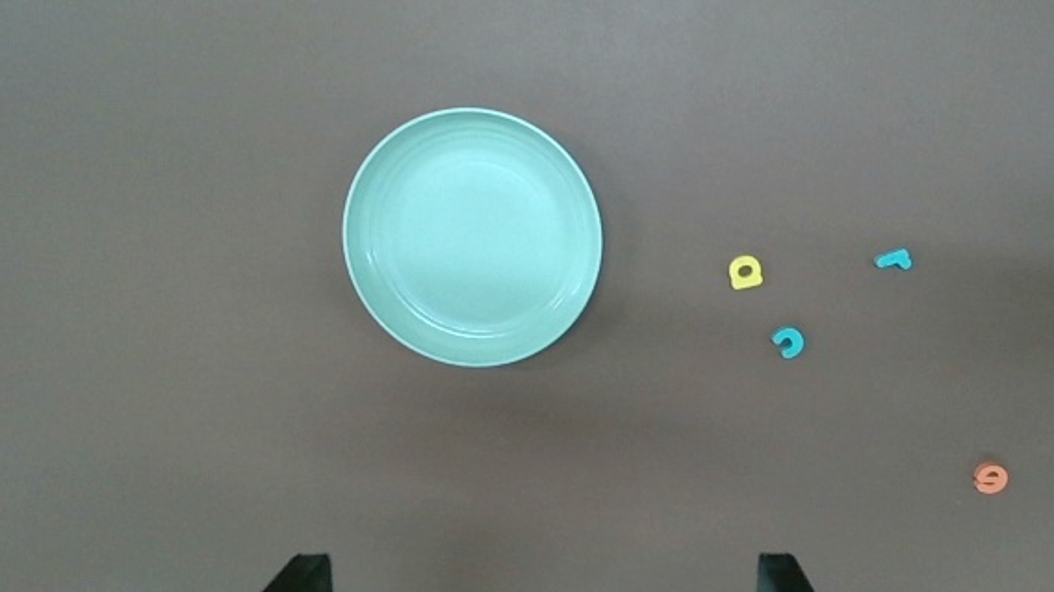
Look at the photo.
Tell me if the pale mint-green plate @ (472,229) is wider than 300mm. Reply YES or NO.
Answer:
NO
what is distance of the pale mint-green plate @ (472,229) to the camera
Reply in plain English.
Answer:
The distance from the camera to the pale mint-green plate @ (472,229) comes out to 564mm.
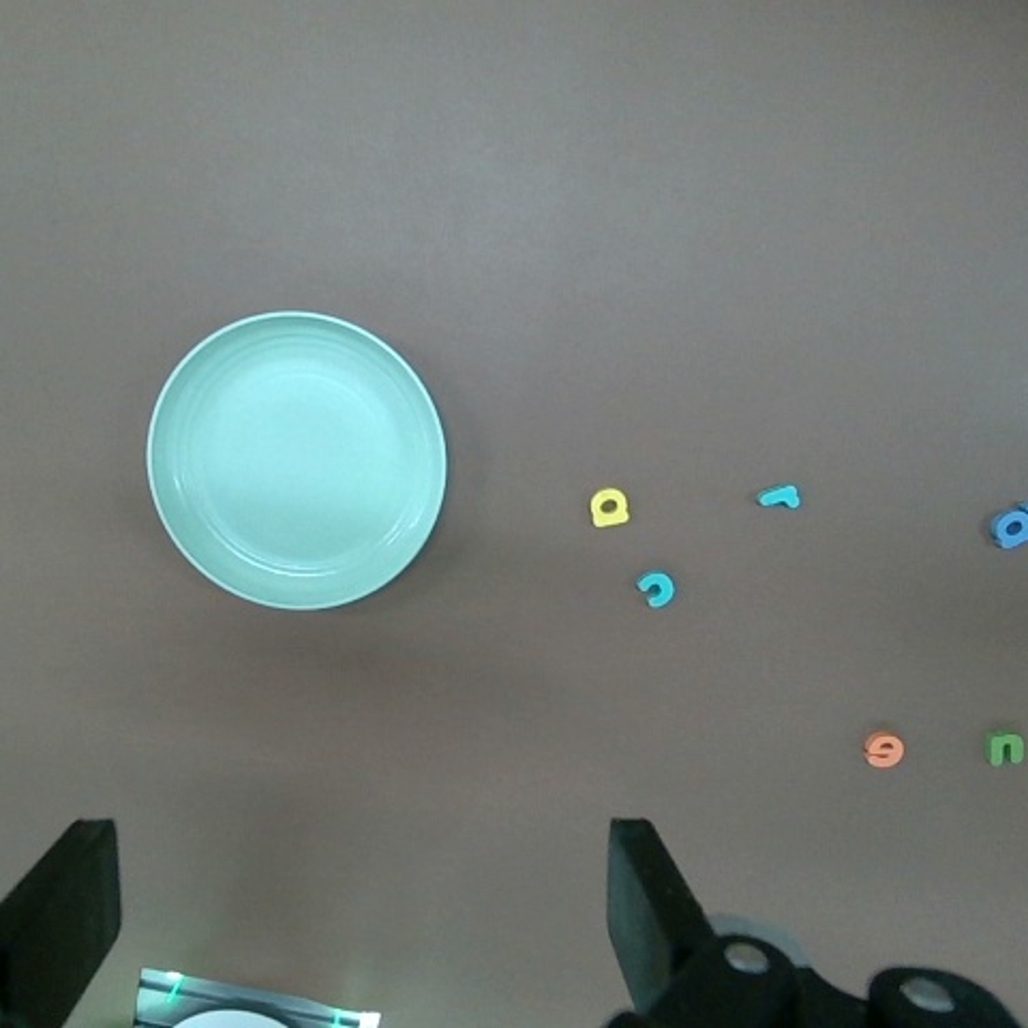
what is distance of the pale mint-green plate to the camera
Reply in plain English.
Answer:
The distance from the camera to the pale mint-green plate comes out to 566mm.
